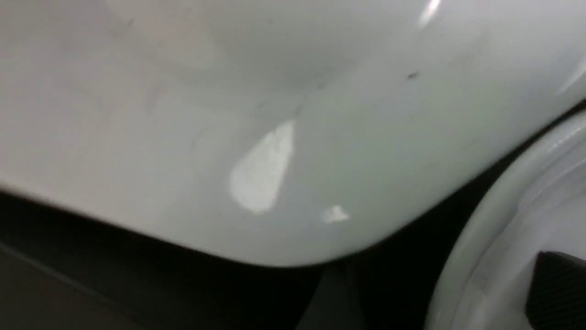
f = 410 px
Operator: What's the distance to point [451, 148] from the camera position? Roughly is fine.
Robot: 10 cm
Operator: Camera distance of point [264, 180]? Roughly is fine.
Robot: 10 cm
Operator: Could you tell me how far apart point [264, 180] and point [451, 148] really are? Roughly is fine.
Robot: 5 cm
Operator: From the camera, how far is point [241, 138]? Roughly is fine.
Robot: 10 cm
Operator: depth of point [237, 101]
Roughly is fine.
Robot: 10 cm
